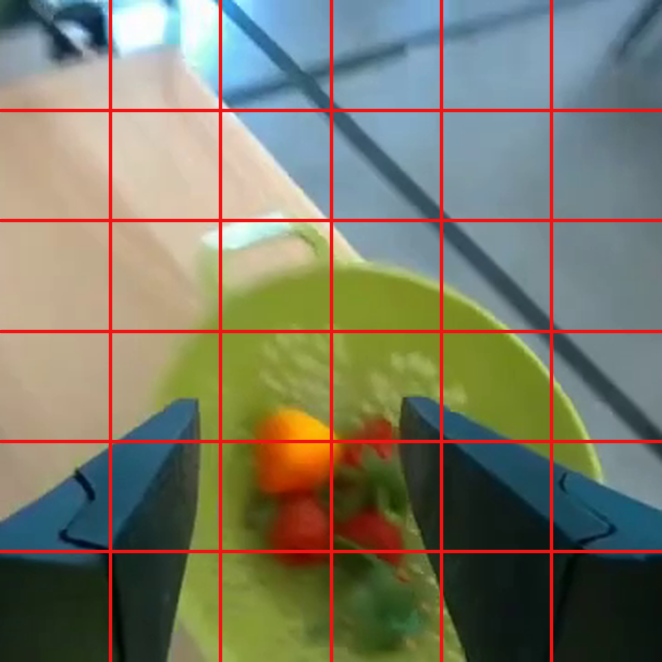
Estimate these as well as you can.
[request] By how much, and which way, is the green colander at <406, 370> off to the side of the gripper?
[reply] Right by 2.0 in
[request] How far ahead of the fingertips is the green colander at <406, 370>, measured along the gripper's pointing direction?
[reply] 5.1 in
